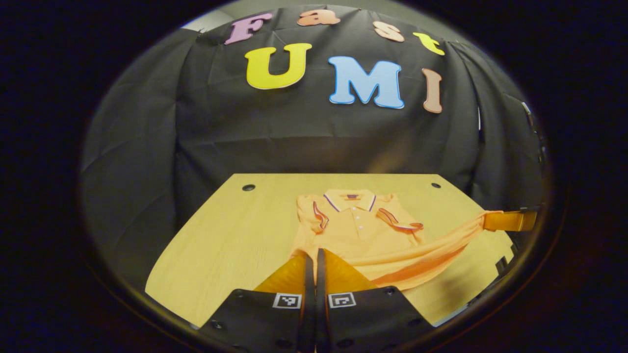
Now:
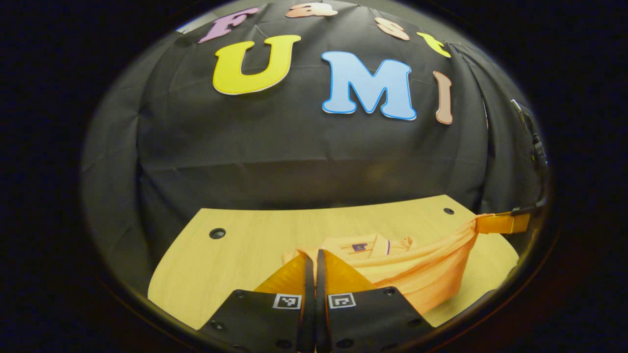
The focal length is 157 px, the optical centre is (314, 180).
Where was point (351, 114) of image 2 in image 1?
[350, 104]
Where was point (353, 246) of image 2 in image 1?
[348, 195]
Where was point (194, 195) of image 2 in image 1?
[225, 165]
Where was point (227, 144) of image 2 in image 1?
[259, 124]
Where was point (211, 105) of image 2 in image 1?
[245, 95]
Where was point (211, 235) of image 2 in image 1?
[243, 189]
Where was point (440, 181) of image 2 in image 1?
[431, 161]
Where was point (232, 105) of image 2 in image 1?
[262, 95]
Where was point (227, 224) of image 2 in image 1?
[257, 181]
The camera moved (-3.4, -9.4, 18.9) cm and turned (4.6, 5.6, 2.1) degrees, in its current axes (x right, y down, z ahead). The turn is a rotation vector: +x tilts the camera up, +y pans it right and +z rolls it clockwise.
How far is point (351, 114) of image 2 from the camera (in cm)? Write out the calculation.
Match in image 1: (350, 104)
Lens distortion: too large to triangulate
Depth by eye ≈ 48.6 cm
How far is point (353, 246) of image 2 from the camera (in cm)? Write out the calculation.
Match in image 1: (348, 195)
Lens distortion: too large to triangulate
Depth by eye ≈ 35.6 cm
